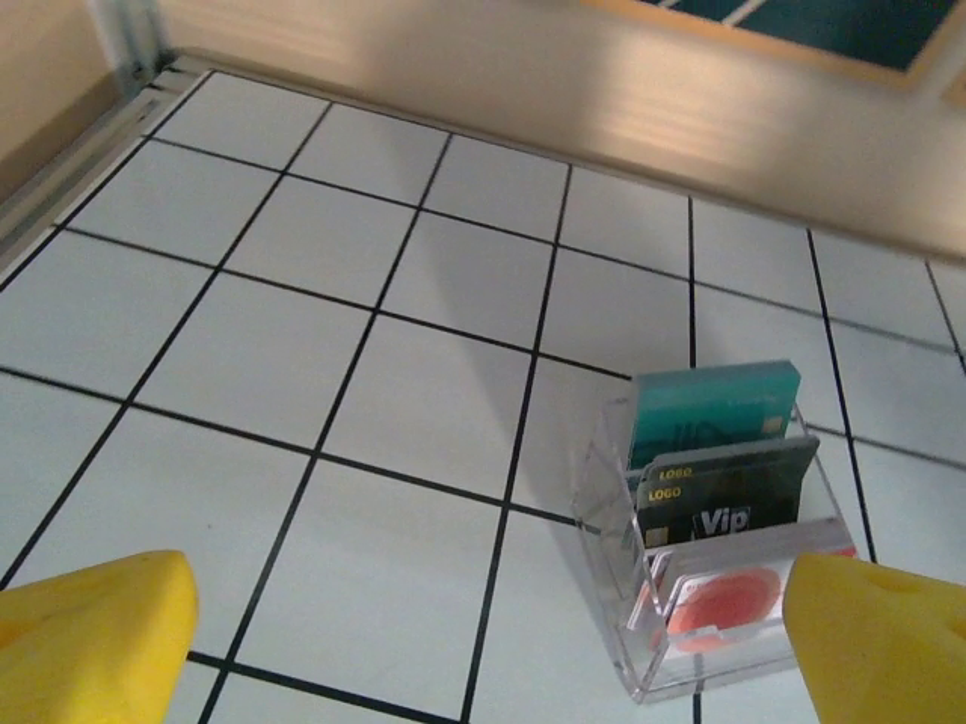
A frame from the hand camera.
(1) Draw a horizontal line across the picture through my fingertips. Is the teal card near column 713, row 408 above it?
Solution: Yes.
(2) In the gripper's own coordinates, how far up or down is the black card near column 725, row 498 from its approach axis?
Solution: You'd move 9.8 cm down.
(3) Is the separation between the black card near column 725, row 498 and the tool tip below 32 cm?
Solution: yes
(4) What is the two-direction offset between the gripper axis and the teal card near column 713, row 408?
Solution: It's 10.5 cm right and 6.7 cm down in the gripper's frame.
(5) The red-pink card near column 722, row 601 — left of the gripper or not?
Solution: no
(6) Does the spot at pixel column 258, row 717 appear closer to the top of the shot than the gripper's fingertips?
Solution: No.
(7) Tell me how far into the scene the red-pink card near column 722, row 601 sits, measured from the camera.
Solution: I'd estimate 24.4 cm.
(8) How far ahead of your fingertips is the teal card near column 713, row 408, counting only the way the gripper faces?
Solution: 16.8 cm more.
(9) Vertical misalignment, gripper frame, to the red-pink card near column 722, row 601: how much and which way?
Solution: Move 12.3 cm down.
